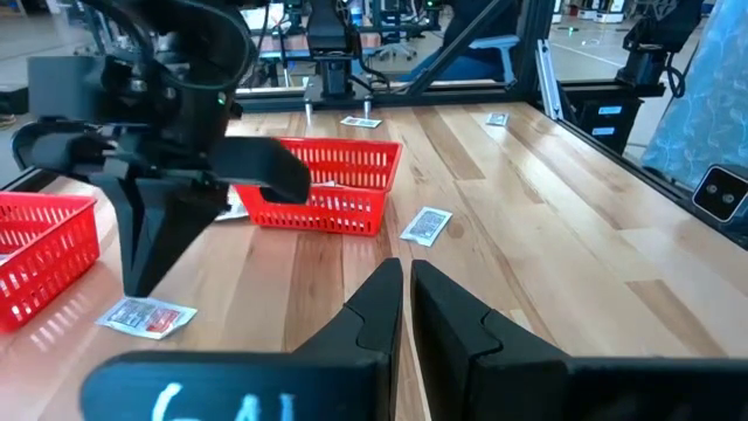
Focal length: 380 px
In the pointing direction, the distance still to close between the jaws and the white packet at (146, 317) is 5.5 in.
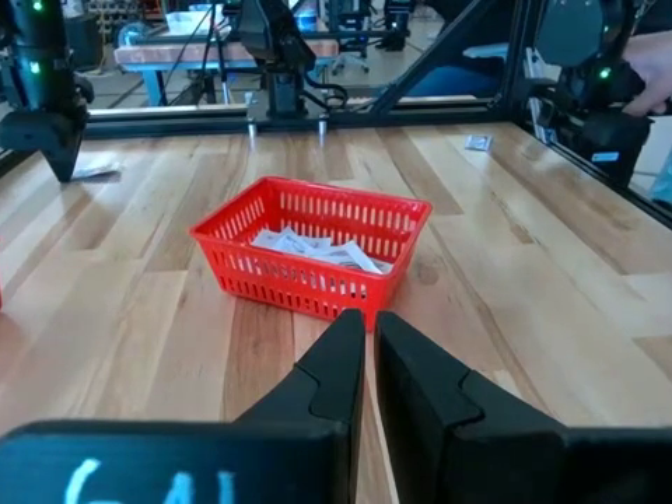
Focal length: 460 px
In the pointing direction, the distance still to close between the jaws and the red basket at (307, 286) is 7.2 in.
